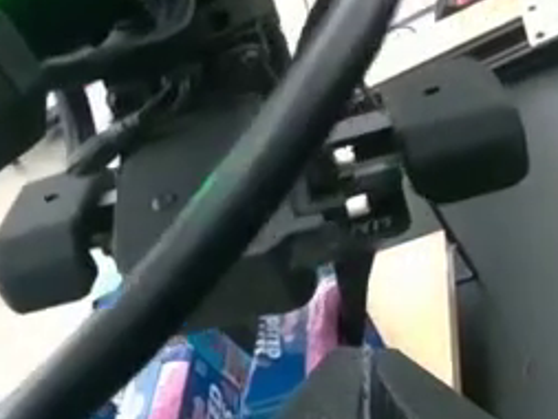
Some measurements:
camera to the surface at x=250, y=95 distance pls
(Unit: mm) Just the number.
213
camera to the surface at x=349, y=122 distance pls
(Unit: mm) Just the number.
248
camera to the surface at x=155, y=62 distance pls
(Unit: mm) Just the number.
200
